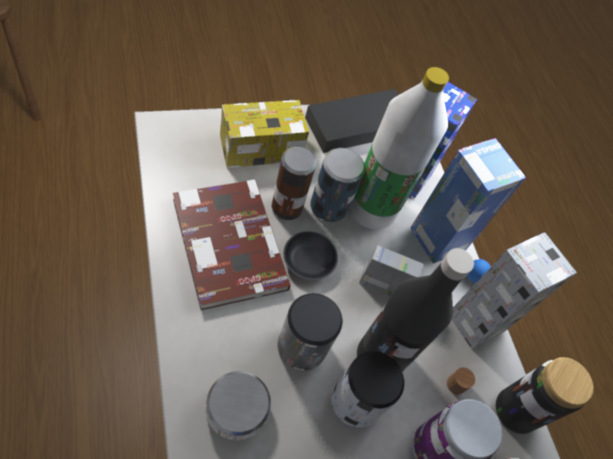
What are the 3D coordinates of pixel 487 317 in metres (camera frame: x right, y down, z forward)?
(0.260, 0.126, 0.844)

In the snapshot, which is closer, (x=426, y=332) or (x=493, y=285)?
(x=426, y=332)

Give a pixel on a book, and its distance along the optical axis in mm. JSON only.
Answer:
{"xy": [229, 244], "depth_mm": 908}

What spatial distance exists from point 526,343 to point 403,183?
123.8 cm

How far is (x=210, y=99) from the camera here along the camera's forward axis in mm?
2205

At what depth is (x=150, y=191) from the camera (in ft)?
3.137

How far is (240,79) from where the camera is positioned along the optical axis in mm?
2283

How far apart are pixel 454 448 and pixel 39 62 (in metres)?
2.052

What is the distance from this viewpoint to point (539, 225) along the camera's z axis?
2.162 metres

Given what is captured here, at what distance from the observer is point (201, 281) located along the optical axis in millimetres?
868

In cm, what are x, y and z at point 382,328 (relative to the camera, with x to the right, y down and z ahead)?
(9.8, 12.8, 75.7)

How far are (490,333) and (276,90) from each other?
5.375 feet

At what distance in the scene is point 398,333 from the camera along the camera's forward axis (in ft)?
2.386

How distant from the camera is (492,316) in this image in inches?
32.83

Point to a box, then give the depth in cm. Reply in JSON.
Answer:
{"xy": [261, 131], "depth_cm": 95.7}

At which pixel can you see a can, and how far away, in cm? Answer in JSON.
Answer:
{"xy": [293, 183], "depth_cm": 88.1}

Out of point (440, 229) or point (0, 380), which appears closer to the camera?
point (440, 229)

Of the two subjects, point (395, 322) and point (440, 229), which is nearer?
point (395, 322)

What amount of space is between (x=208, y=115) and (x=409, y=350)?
1.861ft

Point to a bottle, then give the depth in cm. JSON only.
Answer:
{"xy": [417, 311], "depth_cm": 68.7}

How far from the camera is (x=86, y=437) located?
152.5 cm
